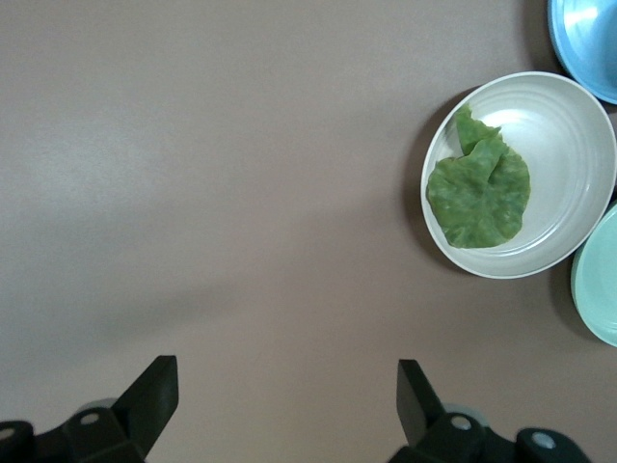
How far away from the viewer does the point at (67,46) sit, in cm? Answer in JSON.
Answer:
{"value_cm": 31.8}
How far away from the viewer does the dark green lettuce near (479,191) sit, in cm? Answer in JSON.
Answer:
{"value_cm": 36.4}
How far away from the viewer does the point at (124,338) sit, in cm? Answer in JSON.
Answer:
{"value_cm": 39.0}
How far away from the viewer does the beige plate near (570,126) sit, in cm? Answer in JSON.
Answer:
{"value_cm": 36.2}
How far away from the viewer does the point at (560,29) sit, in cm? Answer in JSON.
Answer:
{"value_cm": 34.1}
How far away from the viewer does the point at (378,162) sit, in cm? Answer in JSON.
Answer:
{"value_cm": 36.6}
